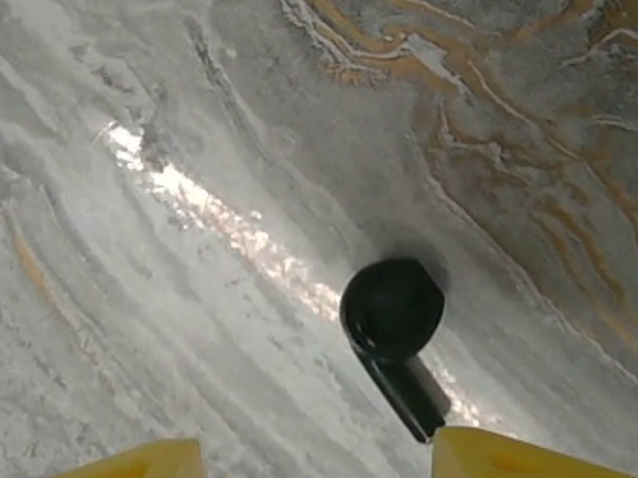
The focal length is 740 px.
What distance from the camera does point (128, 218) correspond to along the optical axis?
0.436ft

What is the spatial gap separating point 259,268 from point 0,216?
54 mm

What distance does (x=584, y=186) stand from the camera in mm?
109

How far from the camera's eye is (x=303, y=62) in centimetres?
11.5

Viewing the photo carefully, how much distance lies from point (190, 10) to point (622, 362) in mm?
89

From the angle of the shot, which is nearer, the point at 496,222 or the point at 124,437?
the point at 496,222

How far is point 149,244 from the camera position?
0.134 m

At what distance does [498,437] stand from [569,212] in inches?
1.56

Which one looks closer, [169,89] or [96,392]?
[169,89]

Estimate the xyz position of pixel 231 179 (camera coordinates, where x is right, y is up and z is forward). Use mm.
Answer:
(-15, 10, 125)

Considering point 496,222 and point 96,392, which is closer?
point 496,222

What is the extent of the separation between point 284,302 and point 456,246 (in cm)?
3.2

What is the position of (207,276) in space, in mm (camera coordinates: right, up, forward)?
(-20, -7, 132)

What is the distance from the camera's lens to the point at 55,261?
14.1 cm

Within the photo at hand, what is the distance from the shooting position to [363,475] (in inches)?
5.39

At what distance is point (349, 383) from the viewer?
13.1 centimetres

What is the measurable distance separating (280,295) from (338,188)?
0.023m

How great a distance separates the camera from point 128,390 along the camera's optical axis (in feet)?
0.479

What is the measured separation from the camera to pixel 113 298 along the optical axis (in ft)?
0.459

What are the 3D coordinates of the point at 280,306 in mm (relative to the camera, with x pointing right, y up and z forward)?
(-7, -12, 130)

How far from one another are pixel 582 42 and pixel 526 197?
0.080ft
